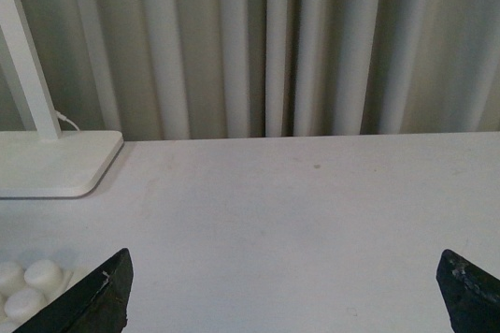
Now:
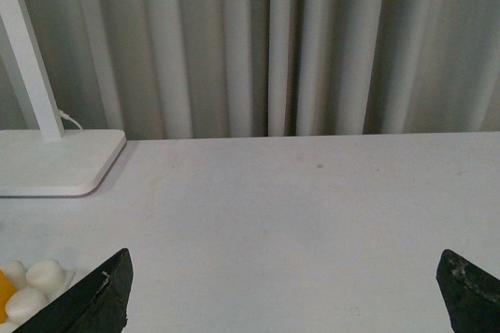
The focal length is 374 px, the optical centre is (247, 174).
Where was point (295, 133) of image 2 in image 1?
[293, 133]
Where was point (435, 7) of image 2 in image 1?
[431, 8]
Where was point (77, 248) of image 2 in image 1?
[74, 249]
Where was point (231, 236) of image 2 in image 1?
[228, 236]
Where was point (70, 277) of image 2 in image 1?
[68, 277]
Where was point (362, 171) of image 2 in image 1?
[359, 172]
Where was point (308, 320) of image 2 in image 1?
[306, 320]
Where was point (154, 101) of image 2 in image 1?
[152, 102]
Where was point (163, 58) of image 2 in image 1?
[160, 59]
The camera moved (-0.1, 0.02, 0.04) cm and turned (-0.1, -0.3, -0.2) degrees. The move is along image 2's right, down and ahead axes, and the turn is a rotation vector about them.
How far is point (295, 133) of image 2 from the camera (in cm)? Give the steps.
Match in image 1: (293, 133)
Lens distortion: small
With the camera's turn undone = (293, 133) rotated by (0.1, 0.3, 0.2) degrees = (295, 132)
Disparity in y = 132 - 133 = -1 px, too small to triangulate
Depth by eye ≈ 61.6 cm
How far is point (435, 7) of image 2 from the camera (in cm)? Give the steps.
Match in image 1: (431, 8)
Lens distortion: small
With the camera's turn undone = (431, 8) rotated by (0.1, 0.3, 0.2) degrees = (434, 7)
Disparity in x = 434 - 435 = -1 px, too small to triangulate
Depth by eye ≈ 51.2 cm
